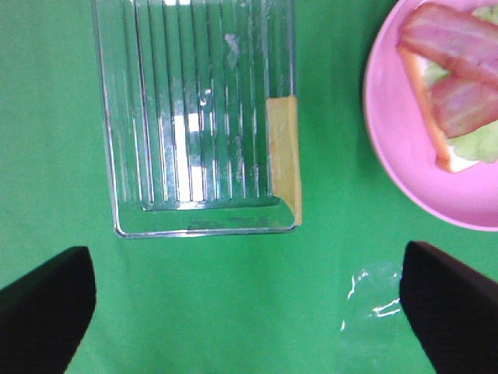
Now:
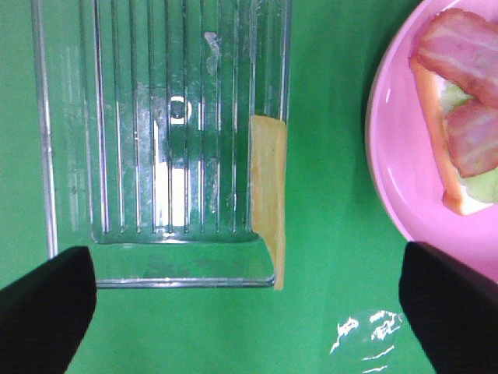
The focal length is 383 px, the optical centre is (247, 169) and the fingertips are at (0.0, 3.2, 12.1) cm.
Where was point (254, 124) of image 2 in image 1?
[270, 106]
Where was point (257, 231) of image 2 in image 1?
[277, 194]
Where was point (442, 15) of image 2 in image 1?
[419, 8]
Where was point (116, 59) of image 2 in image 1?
[154, 60]
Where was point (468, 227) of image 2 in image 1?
[460, 184]
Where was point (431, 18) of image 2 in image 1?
[410, 12]
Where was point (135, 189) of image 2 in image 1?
[174, 165]
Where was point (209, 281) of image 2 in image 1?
[241, 230]
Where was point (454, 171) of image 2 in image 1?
[441, 134]
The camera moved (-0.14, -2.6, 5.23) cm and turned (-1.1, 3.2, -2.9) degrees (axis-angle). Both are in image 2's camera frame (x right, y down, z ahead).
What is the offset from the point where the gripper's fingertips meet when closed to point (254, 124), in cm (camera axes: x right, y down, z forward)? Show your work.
Match in image 1: (270, 106)
Lens distortion: small
With the camera's turn undone = (270, 106) rotated by (1.1, -3.2, 2.9) degrees = (252, 99)
Shift in y = 99 - 124 = -25 px
Pixels from centre = 99 - 169 = -70 px
Depth = (focal length * move down - pixels from centre * move ahead) / shift = (383 * (-2.6) - (-70) * 5.23) / (-25) = (-995.8 - (-366.1)) / (-25) = -629.7 / (-25) = 25.2 cm
Right of the camera = (x - centre x) * depth / focal length = (254 - 247) * 25.2 / 383 = 0.5 cm
Down from the camera = (y - centre y) * depth / focal length = (124 - 169) * 25.2 / 383 = -3.0 cm
From the fingertips = (right, down, depth) - fingertips = (0.5, -3.0, 25.2) - (0.0, 3.2, 12.1) = (0.5, -6.2, 13.1) cm
Would the fingertips close on that exact spot? no
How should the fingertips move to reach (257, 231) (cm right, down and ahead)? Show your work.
Match in image 1: (277, 194)
Lens distortion: small
With the camera's turn undone = (277, 194) rotated by (1.1, -3.2, 2.9) degrees = (254, 188)
Shift in y = 188 - 231 = -43 px
Pixels from centre = 188 - 169 = 19 px
Depth = (focal length * move down - pixels from centre * move ahead) / shift = (383 * (-2.6) - 19 * 5.23) / (-43) = (-995.8 - 99.37) / (-43) = -1095.17 / (-43) = 25.5 cm
Right of the camera = (x - centre x) * depth / focal length = (257 - 247) * 25.5 / 383 = 0.7 cm
Down from the camera = (y - centre y) * depth / focal length = (231 - 169) * 25.5 / 383 = 4.1 cm
From the fingertips = (right, down, depth) - fingertips = (0.7, 4.1, 25.5) - (0.0, 3.2, 12.1) = (0.7, 0.9, 13.4) cm
Would the fingertips close on that exact spot? no
